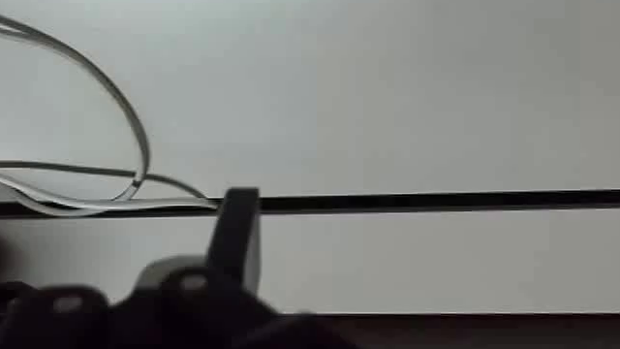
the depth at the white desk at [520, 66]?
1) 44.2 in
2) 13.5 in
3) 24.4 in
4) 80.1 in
3
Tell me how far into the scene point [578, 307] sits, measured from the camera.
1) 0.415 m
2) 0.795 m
2
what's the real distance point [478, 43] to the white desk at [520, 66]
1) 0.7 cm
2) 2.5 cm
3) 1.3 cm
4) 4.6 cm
4
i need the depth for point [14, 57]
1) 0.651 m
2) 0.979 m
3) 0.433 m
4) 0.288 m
1
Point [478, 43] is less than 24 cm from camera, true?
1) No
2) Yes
1
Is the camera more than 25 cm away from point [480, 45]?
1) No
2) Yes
2
